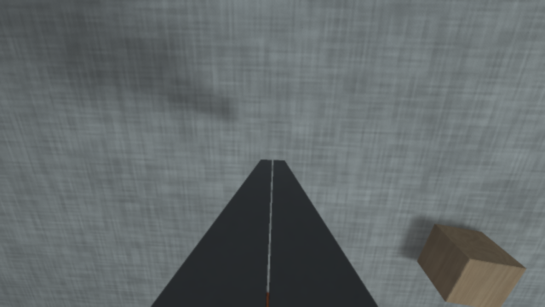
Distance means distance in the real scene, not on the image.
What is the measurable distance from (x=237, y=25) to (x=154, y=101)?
0.10 meters

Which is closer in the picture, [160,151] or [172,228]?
[160,151]

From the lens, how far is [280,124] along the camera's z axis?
0.21 m

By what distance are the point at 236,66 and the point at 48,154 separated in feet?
0.66

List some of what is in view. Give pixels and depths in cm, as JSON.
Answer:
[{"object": "block", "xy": [468, 267], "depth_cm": 19.4}]

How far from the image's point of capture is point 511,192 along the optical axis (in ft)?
0.73

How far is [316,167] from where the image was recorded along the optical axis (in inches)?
8.74

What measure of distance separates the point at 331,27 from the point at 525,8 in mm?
139

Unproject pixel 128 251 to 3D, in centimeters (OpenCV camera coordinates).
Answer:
(-15.9, 10.7, 26.4)

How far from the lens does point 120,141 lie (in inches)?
8.72

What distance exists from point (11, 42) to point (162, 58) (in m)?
0.12

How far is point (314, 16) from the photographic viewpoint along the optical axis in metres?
0.18

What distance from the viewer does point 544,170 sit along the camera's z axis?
214mm

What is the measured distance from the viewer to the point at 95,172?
9.19 inches

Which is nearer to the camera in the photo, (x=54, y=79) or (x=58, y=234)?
(x=54, y=79)

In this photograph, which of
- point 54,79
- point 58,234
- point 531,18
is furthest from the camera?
point 58,234

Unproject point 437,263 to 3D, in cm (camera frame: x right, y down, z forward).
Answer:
(15.4, 10.3, 22.4)

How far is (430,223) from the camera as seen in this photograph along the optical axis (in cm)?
23.6
